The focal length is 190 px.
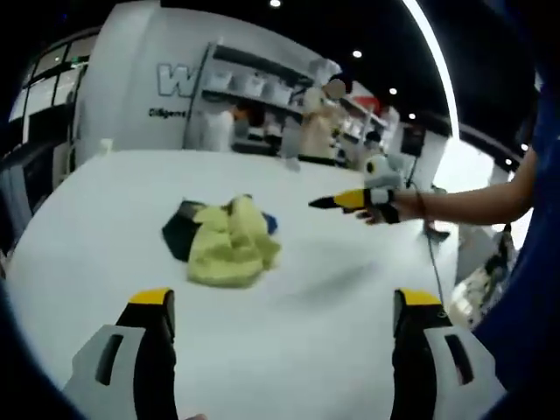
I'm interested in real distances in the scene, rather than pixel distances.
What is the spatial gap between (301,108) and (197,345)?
265.3 cm

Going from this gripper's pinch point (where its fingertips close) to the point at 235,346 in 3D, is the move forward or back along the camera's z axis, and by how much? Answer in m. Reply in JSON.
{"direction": "forward", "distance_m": 0.044}

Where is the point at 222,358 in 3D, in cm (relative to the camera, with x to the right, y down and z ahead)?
(-6.8, 16.2, 14.9)

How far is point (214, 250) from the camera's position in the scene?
0.842 ft

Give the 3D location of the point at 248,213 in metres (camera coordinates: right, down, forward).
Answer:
(-0.063, 0.005, 0.316)

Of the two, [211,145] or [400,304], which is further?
[211,145]

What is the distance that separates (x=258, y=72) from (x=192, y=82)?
3.228 feet

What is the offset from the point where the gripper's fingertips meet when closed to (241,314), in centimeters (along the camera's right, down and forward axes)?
(-5.4, 8.4, 8.7)

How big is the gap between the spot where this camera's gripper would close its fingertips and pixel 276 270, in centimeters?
18.4

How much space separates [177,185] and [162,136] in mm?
2193

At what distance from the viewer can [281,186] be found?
705 mm

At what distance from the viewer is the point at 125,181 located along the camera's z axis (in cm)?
41.3

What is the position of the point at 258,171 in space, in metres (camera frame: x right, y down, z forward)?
(-0.117, -0.174, 0.815)

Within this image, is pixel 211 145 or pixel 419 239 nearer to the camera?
pixel 419 239

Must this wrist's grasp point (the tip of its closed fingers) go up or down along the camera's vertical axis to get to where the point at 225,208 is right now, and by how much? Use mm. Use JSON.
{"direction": "up", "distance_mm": 55}

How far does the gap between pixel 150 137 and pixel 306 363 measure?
2743 millimetres

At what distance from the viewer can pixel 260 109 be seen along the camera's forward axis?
1.357m

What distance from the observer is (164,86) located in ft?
5.368

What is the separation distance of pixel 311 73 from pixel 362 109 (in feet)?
4.257

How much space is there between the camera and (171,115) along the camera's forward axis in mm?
1917

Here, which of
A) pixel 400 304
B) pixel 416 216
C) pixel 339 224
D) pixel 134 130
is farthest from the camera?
pixel 134 130

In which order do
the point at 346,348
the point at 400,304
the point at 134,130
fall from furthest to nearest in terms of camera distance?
the point at 134,130 → the point at 346,348 → the point at 400,304

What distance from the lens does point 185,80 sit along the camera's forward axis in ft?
5.776

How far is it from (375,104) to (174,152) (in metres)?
4.747

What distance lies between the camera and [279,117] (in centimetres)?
273.8

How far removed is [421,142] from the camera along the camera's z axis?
1499 mm

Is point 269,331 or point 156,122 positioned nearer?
point 269,331
